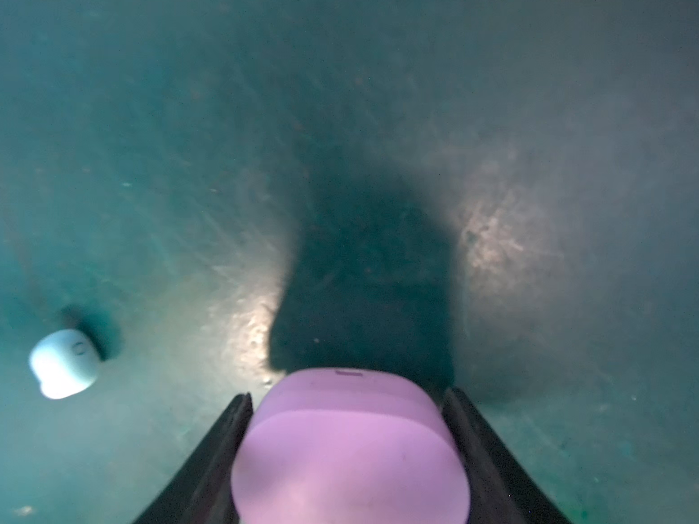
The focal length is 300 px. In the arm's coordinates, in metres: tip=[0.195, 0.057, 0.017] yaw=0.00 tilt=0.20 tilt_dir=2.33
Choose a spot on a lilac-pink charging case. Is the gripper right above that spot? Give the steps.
Lilac-pink charging case: pixel (351, 454)
Going straight down, the gripper lands at: (351, 414)
Error right in the image ~ 0.002 m
Error up in the image ~ 0.008 m (as if seen from straight overhead; perspective puts the point's pixel below the landing spot)
Image right, in the arm's axes = (cos(yaw), sin(yaw)) = (cos(0.00), sin(0.00)) = (1.000, 0.000)
Image up, in the arm's axes = (-sin(yaw), cos(yaw)) = (0.000, 1.000)
Move = error right * image right + error up * image up = 0.002 * (1.000, 0.000) + 0.008 * (0.000, 1.000) = (0.002, 0.008) m
Target = tip + move = (0.195, 0.057) + (0.002, 0.008) = (0.197, 0.065) m
Length of the move = sqrt(0.002**2 + 0.008**2) = 0.008 m
Lined up (within 0.02 m)? 0.008 < 0.02, so yes
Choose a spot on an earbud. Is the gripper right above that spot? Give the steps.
Earbud: pixel (64, 363)
Going straight down, the gripper lands at: (351, 414)
Error right in the image ~ -0.098 m
Error up in the image ~ 0.008 m
Image right, in the arm's axes = (cos(yaw), sin(yaw)) = (cos(0.00), sin(0.00)) = (1.000, 0.000)
Image up, in the arm's axes = (-sin(yaw), cos(yaw)) = (0.000, 1.000)
Move = error right * image right + error up * image up = -0.098 * (1.000, 0.000) + 0.008 * (0.000, 1.000) = (-0.098, 0.008) m
Target = tip + move = (0.195, 0.057) + (-0.098, 0.008) = (0.097, 0.065) m
Length of the move = sqrt((-0.098)**2 + 0.008**2) = 0.098 m
Lined up (within 0.02 m)? 0.098 >= 0.02, so no
